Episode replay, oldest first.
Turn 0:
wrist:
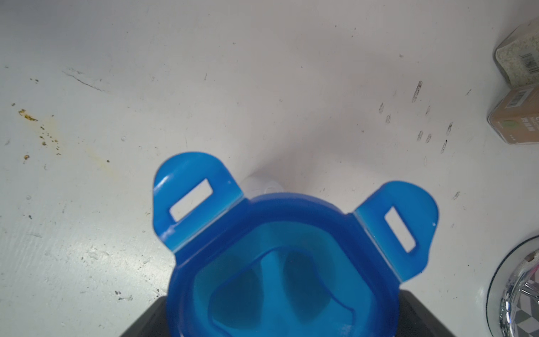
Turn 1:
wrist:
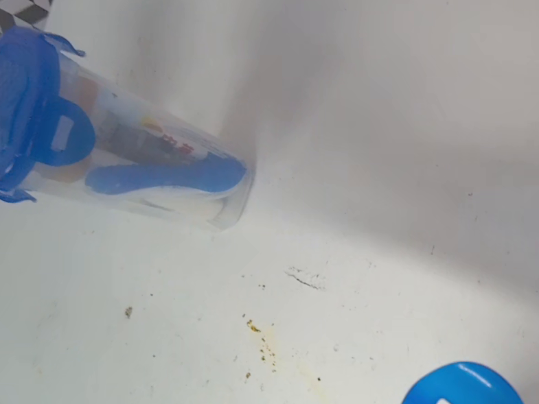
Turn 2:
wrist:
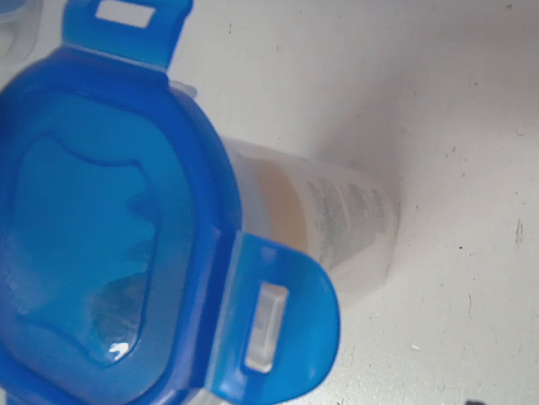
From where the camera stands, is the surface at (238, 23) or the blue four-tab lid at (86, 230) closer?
the blue four-tab lid at (86, 230)
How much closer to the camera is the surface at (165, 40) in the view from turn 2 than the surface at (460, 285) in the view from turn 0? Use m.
0.166 meters
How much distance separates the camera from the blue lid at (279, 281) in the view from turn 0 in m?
approximately 0.088 meters
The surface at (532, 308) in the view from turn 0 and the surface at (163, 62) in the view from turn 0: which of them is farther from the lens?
the surface at (532, 308) in the view from turn 0
